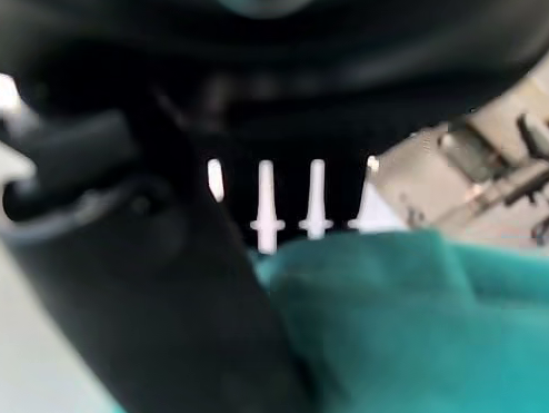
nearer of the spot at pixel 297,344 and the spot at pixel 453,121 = spot at pixel 453,121
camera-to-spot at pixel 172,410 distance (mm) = 72
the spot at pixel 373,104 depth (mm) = 63
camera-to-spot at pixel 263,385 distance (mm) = 75
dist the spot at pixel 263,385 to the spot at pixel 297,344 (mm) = 15
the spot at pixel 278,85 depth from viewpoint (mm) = 60
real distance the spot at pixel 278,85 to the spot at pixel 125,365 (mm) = 62
